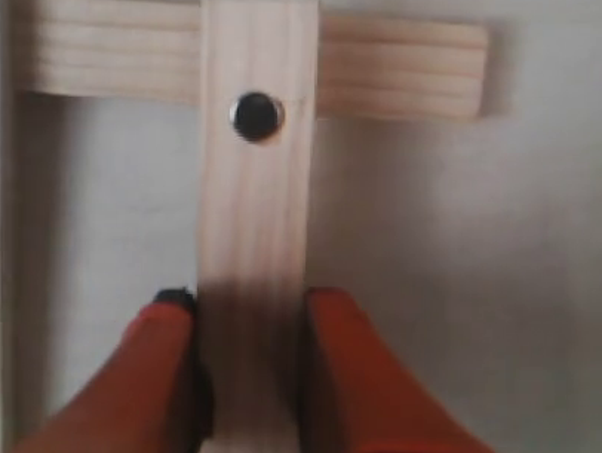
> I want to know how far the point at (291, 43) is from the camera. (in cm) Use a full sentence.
In this image, the depth of the point at (291, 43) is roughly 10.2cm.
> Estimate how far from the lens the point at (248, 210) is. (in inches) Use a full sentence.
The point at (248, 210) appears at a camera distance of 4.2in.
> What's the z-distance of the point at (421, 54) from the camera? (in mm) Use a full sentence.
The point at (421, 54) appears at a camera distance of 125mm.
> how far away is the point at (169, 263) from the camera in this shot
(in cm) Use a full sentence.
In this image, the depth of the point at (169, 263) is roughly 14.0cm.
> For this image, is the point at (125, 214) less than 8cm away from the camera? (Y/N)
N
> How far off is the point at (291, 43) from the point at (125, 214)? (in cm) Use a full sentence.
The segment joining the point at (125, 214) and the point at (291, 43) has a length of 5.4cm.
